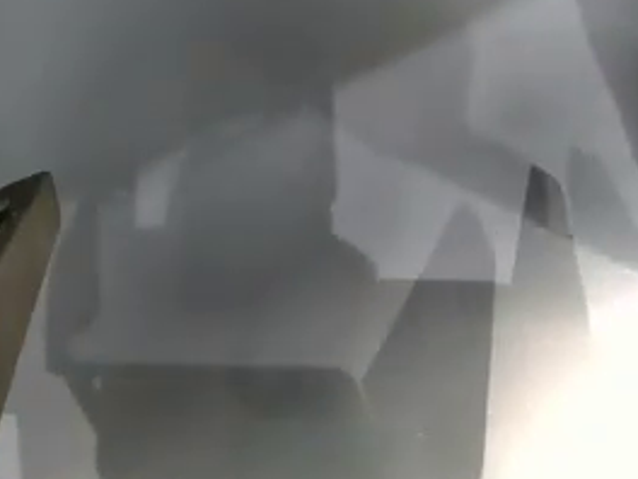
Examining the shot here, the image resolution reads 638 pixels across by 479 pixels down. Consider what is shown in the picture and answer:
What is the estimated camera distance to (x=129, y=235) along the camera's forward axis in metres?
0.17

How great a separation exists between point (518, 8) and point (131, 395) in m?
0.12

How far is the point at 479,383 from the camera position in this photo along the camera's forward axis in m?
0.17

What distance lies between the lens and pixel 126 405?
6.53 inches

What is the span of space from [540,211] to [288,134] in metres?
0.06

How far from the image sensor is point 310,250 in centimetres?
17.4

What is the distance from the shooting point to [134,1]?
0.606 feet

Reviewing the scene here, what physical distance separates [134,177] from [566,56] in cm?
10.3

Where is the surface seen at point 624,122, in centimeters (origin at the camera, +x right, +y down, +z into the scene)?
(7.0, -2.7, 18.3)

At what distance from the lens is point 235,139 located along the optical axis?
17.8 centimetres

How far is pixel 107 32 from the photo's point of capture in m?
0.18

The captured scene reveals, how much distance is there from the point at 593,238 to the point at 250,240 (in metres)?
0.08

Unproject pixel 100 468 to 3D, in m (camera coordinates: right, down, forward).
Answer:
(-0.046, 0.048, 0.163)

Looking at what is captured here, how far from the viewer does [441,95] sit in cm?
18.2

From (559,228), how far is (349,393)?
5.9cm

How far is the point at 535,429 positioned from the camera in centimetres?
16.8

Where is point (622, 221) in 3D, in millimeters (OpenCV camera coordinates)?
(68, -4, 178)

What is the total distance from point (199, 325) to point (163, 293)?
0.034ft
